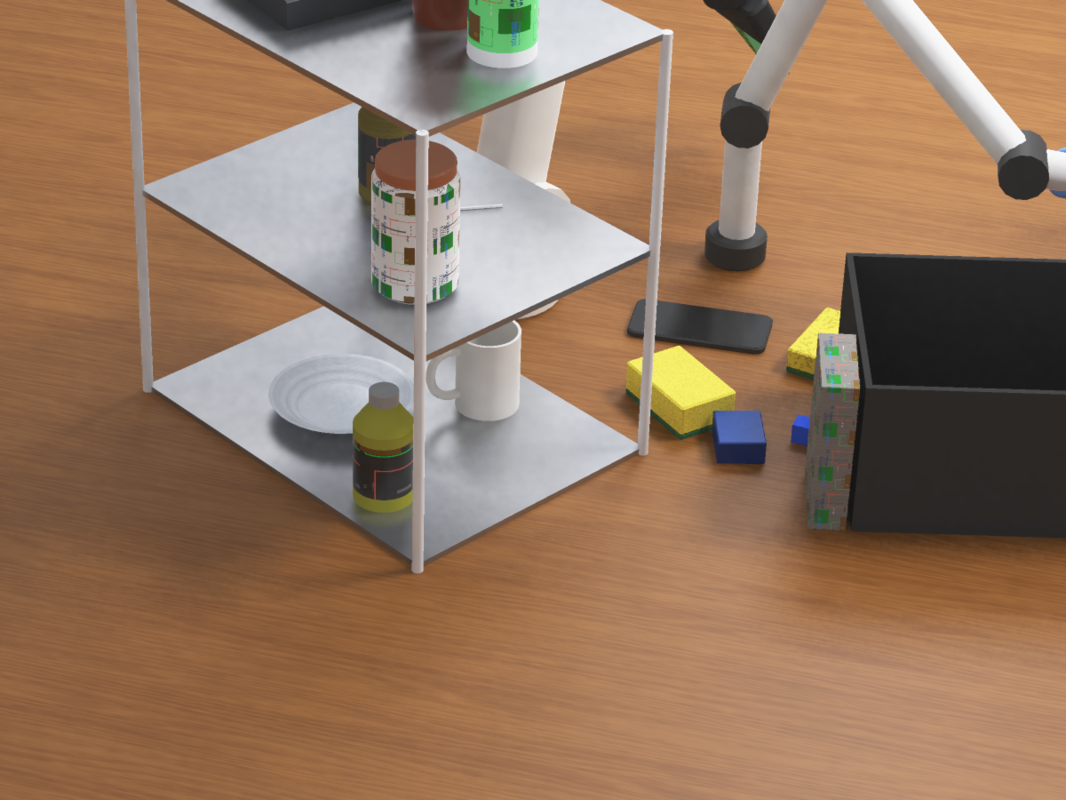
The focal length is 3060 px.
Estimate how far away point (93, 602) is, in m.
2.92
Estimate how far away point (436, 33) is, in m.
2.88
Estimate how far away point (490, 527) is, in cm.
303.5
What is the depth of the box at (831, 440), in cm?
306.0
